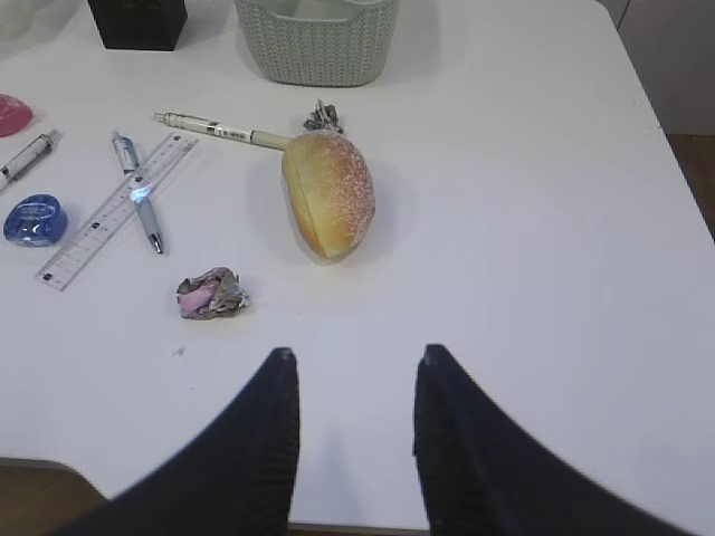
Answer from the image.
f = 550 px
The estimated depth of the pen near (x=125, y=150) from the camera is 18 in.
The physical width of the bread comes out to 2 in.
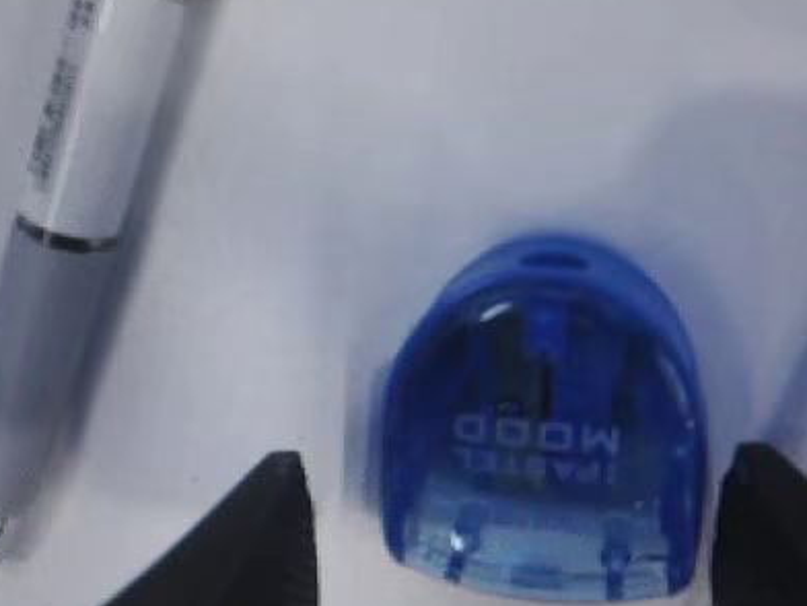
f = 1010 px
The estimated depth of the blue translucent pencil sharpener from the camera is 4 in.
